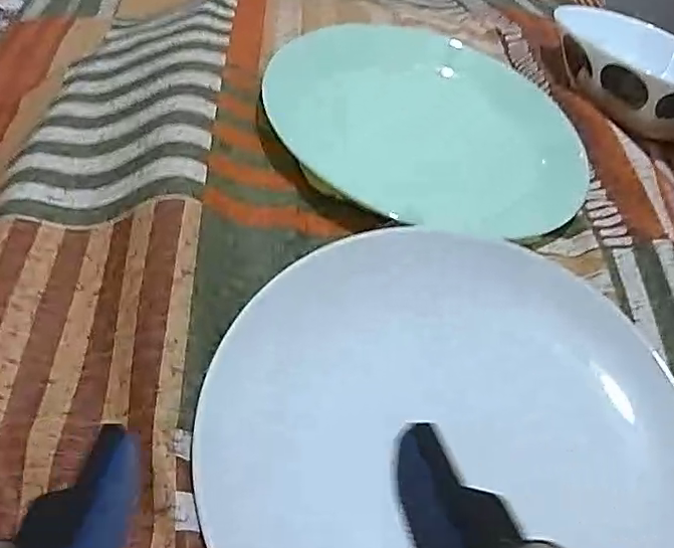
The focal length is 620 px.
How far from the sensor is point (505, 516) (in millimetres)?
88

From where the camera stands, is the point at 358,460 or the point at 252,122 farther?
the point at 252,122

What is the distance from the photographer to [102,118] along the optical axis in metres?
0.304

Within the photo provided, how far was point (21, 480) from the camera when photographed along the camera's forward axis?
166 mm

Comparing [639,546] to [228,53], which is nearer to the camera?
[639,546]

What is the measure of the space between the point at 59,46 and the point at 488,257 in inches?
14.37

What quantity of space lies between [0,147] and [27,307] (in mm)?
178

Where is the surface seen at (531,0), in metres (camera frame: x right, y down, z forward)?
(0.209, -0.282, 0.579)

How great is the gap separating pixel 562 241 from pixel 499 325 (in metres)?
0.074

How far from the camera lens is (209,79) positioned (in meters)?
0.312

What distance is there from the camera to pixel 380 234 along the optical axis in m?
0.243

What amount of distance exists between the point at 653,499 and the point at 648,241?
132 mm

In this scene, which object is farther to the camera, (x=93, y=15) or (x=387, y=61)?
(x=93, y=15)

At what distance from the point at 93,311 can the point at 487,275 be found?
0.158 metres

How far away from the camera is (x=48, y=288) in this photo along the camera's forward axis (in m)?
0.225

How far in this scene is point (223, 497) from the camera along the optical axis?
0.551 ft

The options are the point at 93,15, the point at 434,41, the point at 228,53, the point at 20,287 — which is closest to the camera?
the point at 20,287

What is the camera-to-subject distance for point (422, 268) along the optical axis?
243mm

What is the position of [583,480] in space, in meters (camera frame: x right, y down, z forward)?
(0.092, 0.075, 0.207)

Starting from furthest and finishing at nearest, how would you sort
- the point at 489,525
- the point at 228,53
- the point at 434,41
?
the point at 434,41 → the point at 228,53 → the point at 489,525

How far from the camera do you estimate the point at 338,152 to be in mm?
292

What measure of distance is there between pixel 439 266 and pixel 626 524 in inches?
4.91

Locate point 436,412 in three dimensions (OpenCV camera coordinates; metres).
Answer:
(0.036, 0.049, 0.213)
